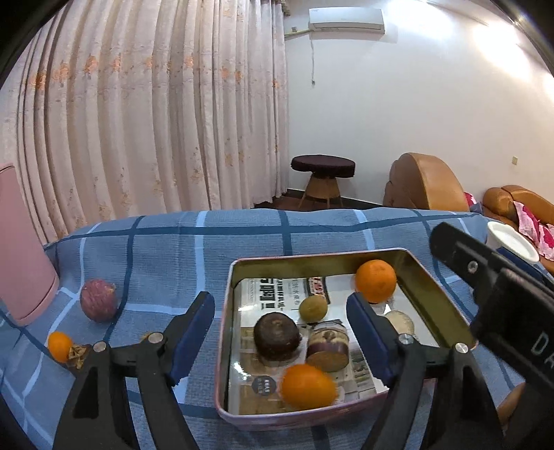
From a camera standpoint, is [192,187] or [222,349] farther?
[192,187]

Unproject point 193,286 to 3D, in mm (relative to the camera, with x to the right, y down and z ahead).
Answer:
(-99, 55, 228)

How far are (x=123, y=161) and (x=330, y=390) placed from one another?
1145 millimetres

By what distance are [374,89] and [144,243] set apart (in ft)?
8.038

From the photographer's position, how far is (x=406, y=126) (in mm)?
1746

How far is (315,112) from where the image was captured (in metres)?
2.069

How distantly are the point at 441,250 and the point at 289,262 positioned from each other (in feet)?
0.494

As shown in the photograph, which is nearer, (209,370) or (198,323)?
(198,323)

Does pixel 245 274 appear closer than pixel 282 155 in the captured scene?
Yes

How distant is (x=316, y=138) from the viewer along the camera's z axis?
2224 mm

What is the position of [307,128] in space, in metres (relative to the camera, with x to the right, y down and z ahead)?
(0.330, -1.262, 2.194)

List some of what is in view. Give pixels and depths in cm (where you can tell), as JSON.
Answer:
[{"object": "small green-brown fruit", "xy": [312, 308], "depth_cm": 18.9}, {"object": "dried brown fruit", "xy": [78, 354]}, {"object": "pink container", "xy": [24, 249]}, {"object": "metal tray", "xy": [440, 301], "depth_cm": 15.6}, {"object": "purple fruit", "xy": [99, 300]}, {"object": "small orange", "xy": [60, 346]}]

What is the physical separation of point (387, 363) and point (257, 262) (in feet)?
0.538

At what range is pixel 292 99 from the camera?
2064 millimetres

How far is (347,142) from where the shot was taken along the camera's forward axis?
6.968 feet

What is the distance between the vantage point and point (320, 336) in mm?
145

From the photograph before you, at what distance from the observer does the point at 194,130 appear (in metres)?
1.065

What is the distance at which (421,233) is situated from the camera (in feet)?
0.830
